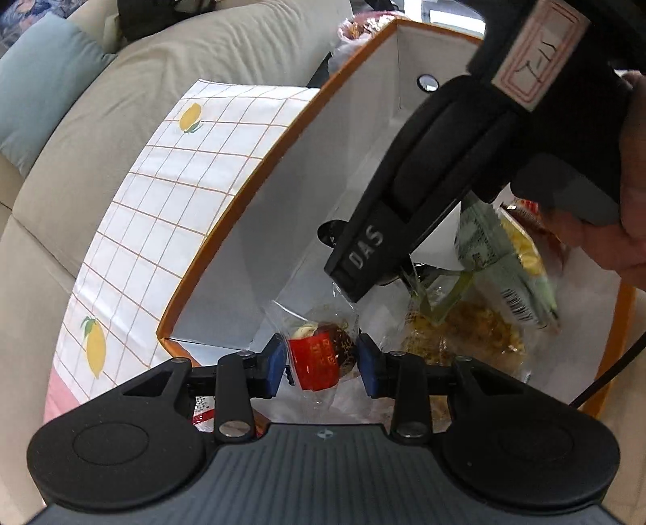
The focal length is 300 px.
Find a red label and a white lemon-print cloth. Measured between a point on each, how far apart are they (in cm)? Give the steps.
Red label: at (313, 354), depth ~ 12.6 cm
White lemon-print cloth: at (200, 155), depth ~ 32.6 cm
Offset across the image ~ 22.7 cm
Depth offset = 32.6 - 12.6 = 20.0 cm
Distance = sqrt(offset across the image**2 + depth offset**2) = sqrt(22.7**2 + 20.0**2) = 30.3 cm
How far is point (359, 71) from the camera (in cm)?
18.1
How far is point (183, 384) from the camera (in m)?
0.077
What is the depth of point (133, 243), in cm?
30.9
